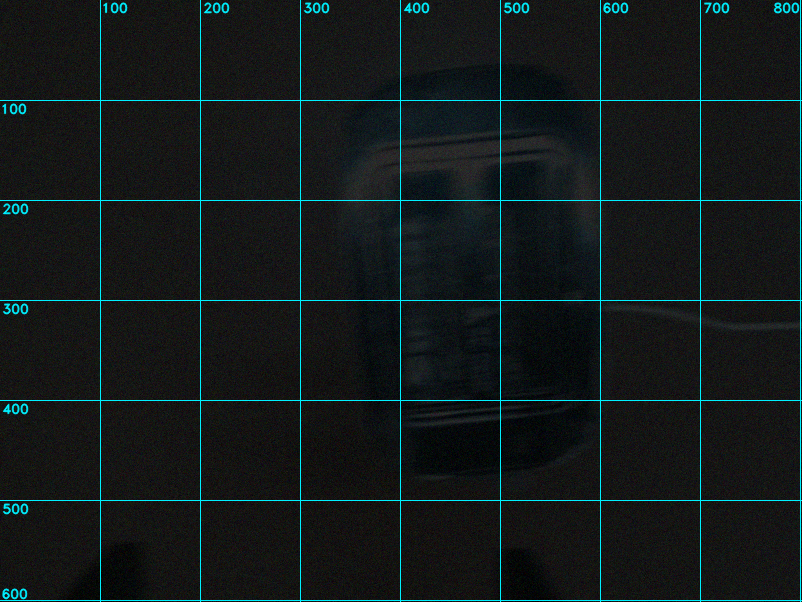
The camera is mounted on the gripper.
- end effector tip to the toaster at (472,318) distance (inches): 8.9
